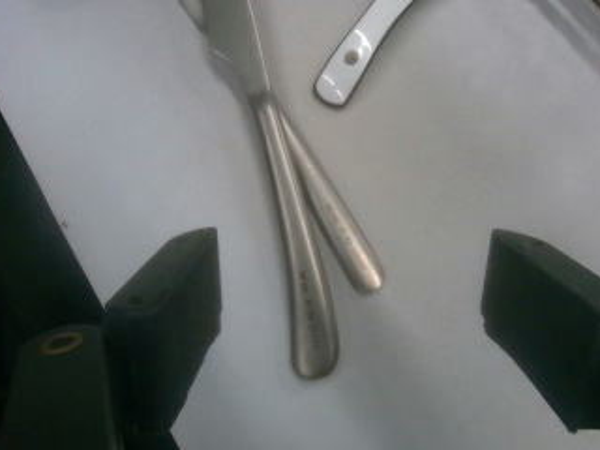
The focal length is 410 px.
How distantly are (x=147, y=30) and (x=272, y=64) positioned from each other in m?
0.061

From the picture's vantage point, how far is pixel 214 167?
172 millimetres

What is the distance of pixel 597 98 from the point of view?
7.08 inches

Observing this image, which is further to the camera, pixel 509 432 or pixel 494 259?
pixel 509 432

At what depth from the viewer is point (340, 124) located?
177 millimetres

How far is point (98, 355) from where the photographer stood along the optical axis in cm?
6.2

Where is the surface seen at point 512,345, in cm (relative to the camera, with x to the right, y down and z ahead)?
(4.7, 2.7, 8.8)

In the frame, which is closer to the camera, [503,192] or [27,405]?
[27,405]

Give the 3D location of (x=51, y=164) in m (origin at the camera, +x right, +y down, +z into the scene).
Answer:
(-0.104, -0.025, 0.173)

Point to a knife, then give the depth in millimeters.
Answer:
(293, 254), 156 millimeters

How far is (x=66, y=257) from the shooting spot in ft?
0.593

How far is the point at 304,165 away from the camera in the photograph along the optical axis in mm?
168

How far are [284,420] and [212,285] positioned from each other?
79 millimetres

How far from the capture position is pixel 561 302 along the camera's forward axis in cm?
7.2

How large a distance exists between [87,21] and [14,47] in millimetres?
34

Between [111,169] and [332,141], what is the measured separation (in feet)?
0.307

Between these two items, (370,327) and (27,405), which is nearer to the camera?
(27,405)

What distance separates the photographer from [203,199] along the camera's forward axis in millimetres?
169

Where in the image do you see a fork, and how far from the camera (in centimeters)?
(340, 233), 16.2 centimeters
